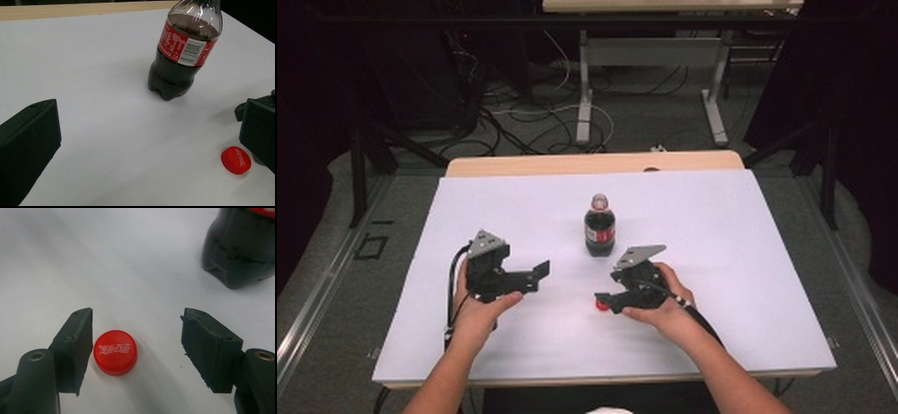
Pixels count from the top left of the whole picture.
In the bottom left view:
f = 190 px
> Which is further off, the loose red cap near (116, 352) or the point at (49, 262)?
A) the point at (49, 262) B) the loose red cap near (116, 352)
A) the point at (49, 262)
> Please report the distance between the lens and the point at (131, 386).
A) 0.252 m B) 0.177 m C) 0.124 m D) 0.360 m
C) 0.124 m
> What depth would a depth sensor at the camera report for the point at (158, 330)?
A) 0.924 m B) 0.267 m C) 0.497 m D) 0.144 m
D) 0.144 m
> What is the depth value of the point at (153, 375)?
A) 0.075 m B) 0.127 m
B) 0.127 m
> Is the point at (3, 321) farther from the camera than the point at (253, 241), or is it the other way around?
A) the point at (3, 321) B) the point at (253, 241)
A) the point at (3, 321)
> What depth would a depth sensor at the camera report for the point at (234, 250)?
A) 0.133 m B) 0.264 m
A) 0.133 m
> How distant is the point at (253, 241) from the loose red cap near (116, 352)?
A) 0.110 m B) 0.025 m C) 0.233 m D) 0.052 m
A) 0.110 m
